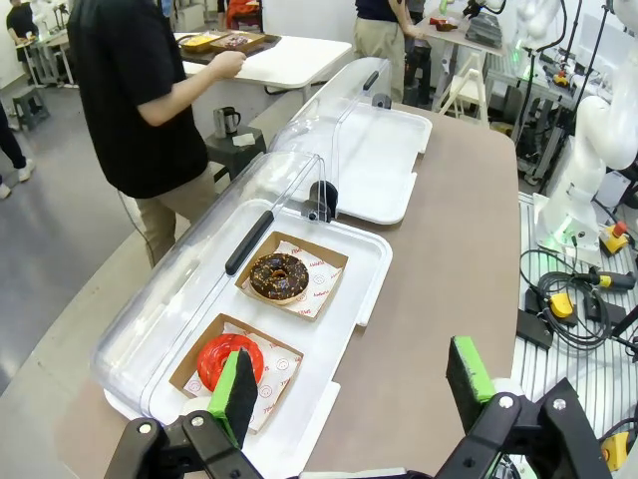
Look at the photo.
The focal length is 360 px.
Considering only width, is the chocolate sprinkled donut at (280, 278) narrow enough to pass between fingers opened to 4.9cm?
No.
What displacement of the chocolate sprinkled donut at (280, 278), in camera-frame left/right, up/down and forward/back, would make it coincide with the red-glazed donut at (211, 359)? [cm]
8.7cm to the left, 10.4cm down, 9.7cm back.
